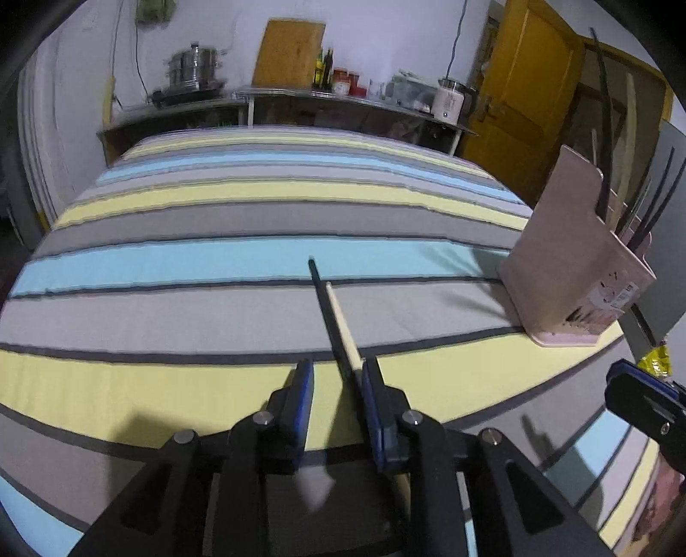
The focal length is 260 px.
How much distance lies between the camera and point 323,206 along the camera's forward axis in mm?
235

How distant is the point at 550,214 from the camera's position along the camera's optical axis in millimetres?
155

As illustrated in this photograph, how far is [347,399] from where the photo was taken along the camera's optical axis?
124 mm

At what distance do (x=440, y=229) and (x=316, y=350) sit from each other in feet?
0.62

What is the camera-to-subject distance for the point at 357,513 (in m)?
0.09

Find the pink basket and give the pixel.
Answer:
(570, 266)

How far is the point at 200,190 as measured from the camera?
229mm

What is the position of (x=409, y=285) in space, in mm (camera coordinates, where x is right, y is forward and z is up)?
(50, 185, 10)

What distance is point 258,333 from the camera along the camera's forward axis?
0.14 meters

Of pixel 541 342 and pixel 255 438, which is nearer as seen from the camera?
pixel 255 438

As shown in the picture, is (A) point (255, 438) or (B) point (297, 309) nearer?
(A) point (255, 438)

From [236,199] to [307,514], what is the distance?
9.81 inches

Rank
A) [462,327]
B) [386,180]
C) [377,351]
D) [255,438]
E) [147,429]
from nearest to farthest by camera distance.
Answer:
[255,438] < [147,429] < [377,351] < [462,327] < [386,180]

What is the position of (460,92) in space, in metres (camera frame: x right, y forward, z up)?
(0.595, 0.891, 1.014)

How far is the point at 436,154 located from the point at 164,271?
22.17 inches

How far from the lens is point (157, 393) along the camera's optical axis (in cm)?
10.4

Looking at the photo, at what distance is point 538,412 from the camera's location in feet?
0.42

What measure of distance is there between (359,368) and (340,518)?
78 millimetres

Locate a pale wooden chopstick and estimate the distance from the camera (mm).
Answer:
[341,324], 153 mm
